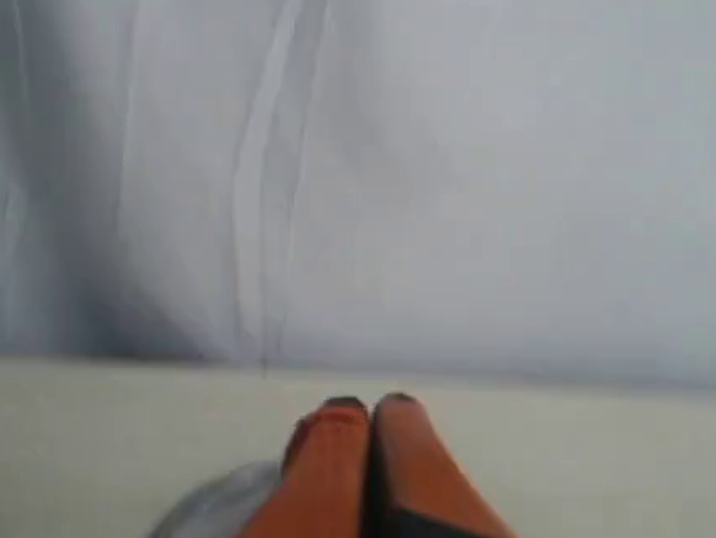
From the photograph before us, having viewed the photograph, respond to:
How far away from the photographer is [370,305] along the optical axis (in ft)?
2.496

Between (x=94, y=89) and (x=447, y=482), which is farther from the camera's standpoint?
(x=94, y=89)

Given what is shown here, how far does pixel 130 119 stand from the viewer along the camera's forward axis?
0.636 m

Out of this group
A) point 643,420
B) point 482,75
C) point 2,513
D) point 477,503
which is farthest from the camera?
point 643,420

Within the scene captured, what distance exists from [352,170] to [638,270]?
0.302 meters

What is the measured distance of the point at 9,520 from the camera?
1.749ft

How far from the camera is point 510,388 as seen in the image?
82.3 cm

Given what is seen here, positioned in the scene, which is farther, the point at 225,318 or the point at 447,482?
the point at 225,318

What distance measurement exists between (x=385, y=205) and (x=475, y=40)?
0.523 feet

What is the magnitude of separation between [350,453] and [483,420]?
68.5cm

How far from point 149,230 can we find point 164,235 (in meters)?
0.013

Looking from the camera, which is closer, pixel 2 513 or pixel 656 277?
pixel 2 513

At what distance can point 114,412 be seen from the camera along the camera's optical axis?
64.9 cm

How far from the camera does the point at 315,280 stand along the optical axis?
0.737 metres

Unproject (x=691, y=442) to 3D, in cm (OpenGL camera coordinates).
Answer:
(32.3, -16.7, -80.7)

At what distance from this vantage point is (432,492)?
0.289 ft

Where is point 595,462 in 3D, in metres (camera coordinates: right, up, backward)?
(0.212, -0.173, -0.745)

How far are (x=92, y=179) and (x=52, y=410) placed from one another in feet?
0.599

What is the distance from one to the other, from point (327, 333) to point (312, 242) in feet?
0.317

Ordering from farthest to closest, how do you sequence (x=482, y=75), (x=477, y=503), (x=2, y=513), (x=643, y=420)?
(x=643, y=420), (x=482, y=75), (x=2, y=513), (x=477, y=503)

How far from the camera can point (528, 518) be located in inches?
25.75

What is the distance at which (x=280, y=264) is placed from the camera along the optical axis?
2.370 feet

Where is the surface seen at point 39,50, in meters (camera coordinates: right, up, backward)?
(-0.234, 0.160, -0.599)
